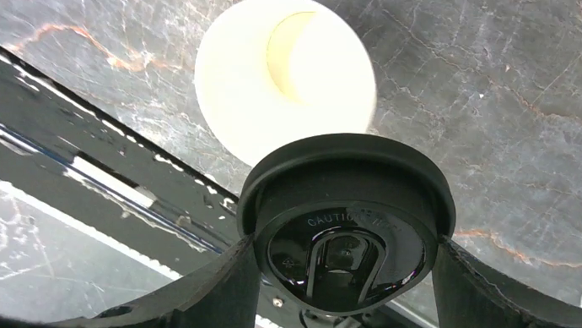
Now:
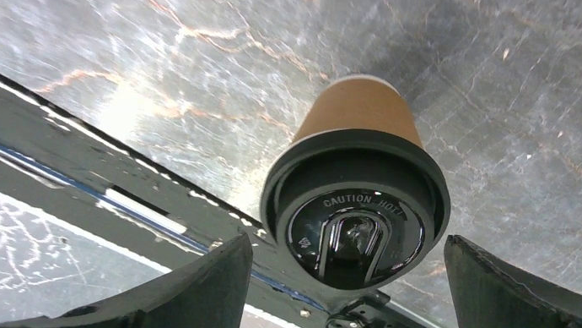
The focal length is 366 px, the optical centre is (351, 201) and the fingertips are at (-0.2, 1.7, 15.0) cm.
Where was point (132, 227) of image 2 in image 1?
[99, 200]
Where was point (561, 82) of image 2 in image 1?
[498, 10]
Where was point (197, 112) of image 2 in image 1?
[159, 63]
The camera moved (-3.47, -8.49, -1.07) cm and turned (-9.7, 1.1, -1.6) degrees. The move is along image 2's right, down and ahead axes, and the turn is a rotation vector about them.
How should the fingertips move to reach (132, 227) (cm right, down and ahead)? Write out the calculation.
In image 1: (99, 200)
Lens distortion: small
With the camera's turn undone = (99, 200) rotated by (9.7, -1.1, 1.6) degrees = (85, 130)
Disparity in y = 130 - 227 = -97 px
Pixels from centre = 130 - 201 = -71 px
Depth = (focal length * move down - pixels from centre * move ahead) / disparity = (366 * (-8.49) - (-71) * (-1.07)) / (-97) = (-3107.34 - 75.97) / (-97) = -3183.31 / (-97) = 32.8 cm
Right of the camera ≈ -19.8 cm
Down from the camera ≈ 2.4 cm
Offset = (right, down, depth) - fingertips = (-19.8, 2.4, 32.8) - (-0.2, 1.7, 15.0) = (-19.6, 0.7, 17.8) cm
Between the fingers? no
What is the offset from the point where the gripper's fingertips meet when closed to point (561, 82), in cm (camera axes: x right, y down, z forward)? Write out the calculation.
In image 1: (498, 10)
Lens distortion: small
With the camera's turn undone = (498, 10) rotated by (9.7, -1.1, 1.6) degrees = (513, -71)
Disparity in y = -71 - 82 = -153 px
Pixels from centre = -71 - 201 = -272 px
Depth = (focal length * move down - pixels from centre * move ahead) / disparity = (366 * (-8.49) - (-272) * (-1.07)) / (-153) = (-3107.34 - 291.04) / (-153) = -3398.38 / (-153) = 22.2 cm
Right of the camera ≈ 12.9 cm
Down from the camera ≈ -7.3 cm
Offset = (right, down, depth) - fingertips = (12.9, -7.3, 22.2) - (-0.2, 1.7, 15.0) = (13.1, -9.0, 7.2) cm
Between the fingers? no
